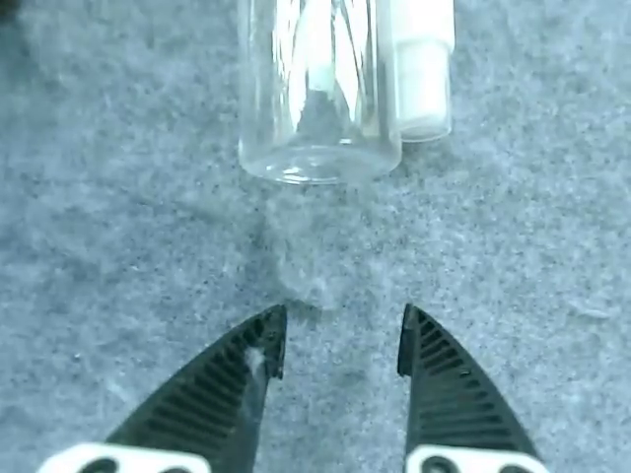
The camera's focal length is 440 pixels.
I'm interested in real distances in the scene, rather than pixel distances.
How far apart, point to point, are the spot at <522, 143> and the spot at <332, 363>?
0.094 metres.

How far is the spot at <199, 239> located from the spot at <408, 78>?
0.075 metres.

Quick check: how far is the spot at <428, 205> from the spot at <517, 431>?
0.074 metres.

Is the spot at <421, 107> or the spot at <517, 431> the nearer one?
The spot at <517, 431>.

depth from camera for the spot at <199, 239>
0.127 metres.

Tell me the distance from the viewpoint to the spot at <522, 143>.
0.148 metres.

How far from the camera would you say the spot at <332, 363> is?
0.131 metres.

